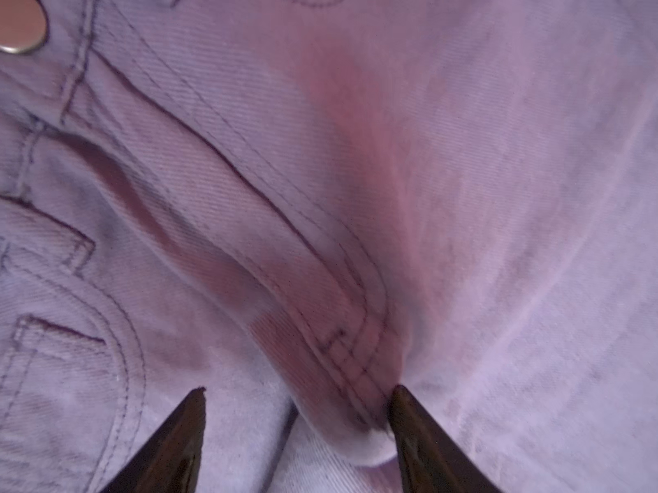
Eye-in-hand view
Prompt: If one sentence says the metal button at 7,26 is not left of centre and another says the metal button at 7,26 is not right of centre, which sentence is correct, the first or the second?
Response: The second

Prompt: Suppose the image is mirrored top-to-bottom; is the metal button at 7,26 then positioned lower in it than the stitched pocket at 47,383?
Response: Yes

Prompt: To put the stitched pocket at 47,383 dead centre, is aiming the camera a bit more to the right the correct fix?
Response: No

